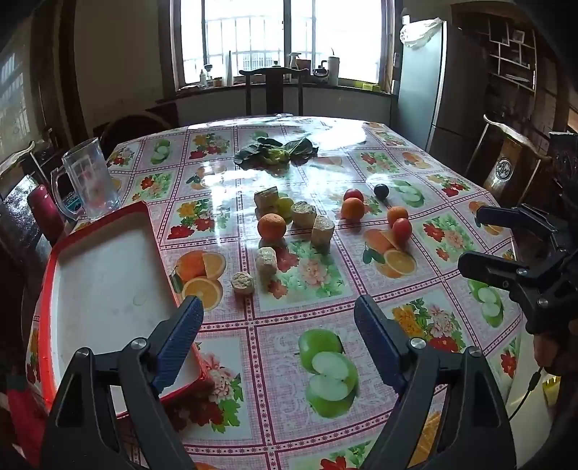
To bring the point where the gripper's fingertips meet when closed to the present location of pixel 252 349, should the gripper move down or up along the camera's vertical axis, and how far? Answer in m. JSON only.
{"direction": "down", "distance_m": 0.069}

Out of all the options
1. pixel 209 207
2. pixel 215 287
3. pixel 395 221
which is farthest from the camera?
pixel 209 207

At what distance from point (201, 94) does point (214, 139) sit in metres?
1.22

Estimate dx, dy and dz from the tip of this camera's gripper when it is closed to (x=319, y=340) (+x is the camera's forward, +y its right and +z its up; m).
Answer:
(0.061, 0.040, -0.063)

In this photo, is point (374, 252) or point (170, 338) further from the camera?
point (374, 252)

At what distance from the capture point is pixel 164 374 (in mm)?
63

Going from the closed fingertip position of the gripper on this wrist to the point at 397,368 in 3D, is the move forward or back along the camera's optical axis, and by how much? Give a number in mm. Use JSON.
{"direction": "back", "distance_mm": 70}

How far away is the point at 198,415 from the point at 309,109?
1741 mm

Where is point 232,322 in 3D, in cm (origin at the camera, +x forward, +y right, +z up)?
(20.6, -4.5, -8.4)

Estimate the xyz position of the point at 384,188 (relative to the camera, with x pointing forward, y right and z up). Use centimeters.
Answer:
(35.8, 18.9, 8.8)

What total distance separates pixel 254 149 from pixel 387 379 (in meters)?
0.49

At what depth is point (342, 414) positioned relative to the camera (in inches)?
5.41

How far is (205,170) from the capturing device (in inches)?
17.06

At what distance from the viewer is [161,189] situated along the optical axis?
15.61 inches

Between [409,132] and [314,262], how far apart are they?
1674 mm

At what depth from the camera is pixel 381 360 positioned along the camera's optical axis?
0.07 meters

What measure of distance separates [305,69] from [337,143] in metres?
1.21

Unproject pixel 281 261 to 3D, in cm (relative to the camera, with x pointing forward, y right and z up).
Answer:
(26.6, 0.4, -2.9)

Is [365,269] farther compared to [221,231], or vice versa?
[221,231]

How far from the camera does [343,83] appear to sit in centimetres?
144.4

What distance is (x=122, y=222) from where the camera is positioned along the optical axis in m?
0.30

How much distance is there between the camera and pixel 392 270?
0.25 meters

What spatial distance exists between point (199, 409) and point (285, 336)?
0.11m

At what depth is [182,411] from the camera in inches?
5.35

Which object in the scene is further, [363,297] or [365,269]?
[365,269]

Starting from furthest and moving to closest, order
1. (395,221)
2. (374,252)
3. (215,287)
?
(395,221) > (374,252) > (215,287)

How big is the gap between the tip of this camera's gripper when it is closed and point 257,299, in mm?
102
